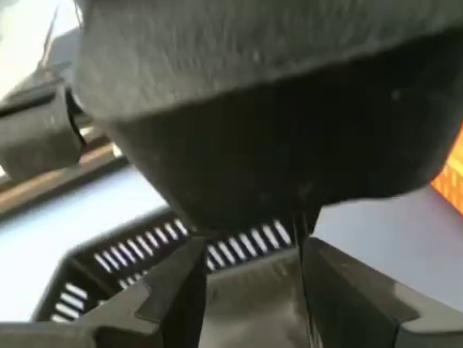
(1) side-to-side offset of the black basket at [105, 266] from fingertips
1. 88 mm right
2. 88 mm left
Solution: 2. 88 mm left
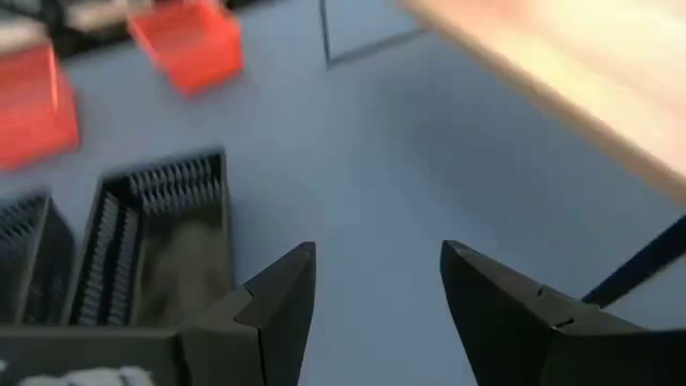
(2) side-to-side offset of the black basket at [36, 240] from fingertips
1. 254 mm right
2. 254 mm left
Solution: 2. 254 mm left
